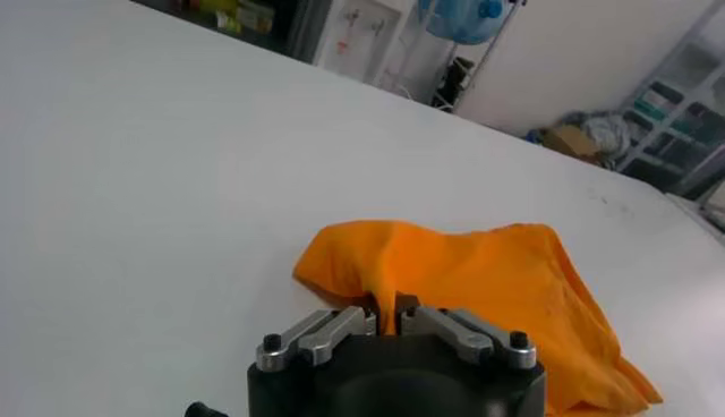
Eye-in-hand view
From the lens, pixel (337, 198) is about 13.0 inches away.
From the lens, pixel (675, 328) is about 16.1 inches away.
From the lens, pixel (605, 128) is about 92.0 inches away.
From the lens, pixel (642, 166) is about 102.9 inches away.
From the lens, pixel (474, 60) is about 78.3 inches away.
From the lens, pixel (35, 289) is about 6.9 inches away.
